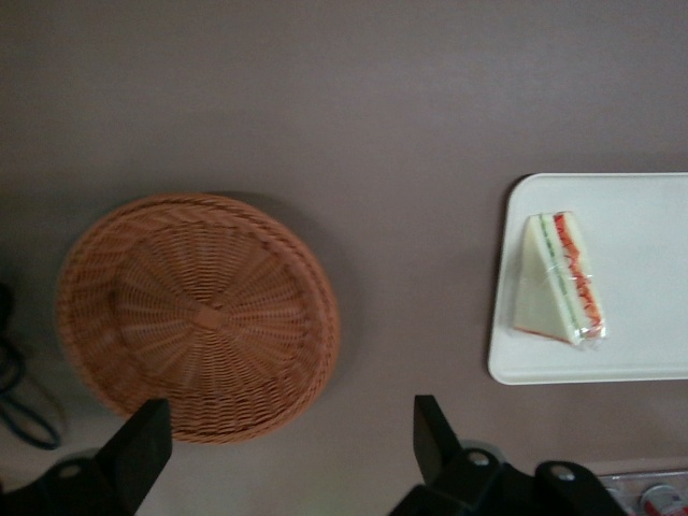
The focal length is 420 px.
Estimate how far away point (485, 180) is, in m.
0.453
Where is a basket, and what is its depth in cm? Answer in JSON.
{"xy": [195, 303], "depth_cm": 46.8}
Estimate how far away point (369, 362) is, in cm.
52.1
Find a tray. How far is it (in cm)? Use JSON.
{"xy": [631, 215], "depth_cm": 47.0}
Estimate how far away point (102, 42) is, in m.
0.396
